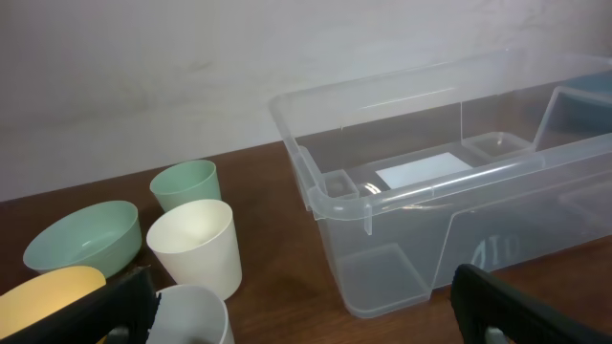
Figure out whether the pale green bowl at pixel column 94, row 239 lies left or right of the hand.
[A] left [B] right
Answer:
[A]
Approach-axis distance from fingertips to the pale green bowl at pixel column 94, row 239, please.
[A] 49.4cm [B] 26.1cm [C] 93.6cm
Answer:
[B]
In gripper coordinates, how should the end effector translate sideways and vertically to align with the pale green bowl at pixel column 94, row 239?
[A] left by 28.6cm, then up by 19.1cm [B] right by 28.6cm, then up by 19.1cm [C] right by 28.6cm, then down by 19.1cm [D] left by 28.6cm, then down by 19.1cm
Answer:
[D]
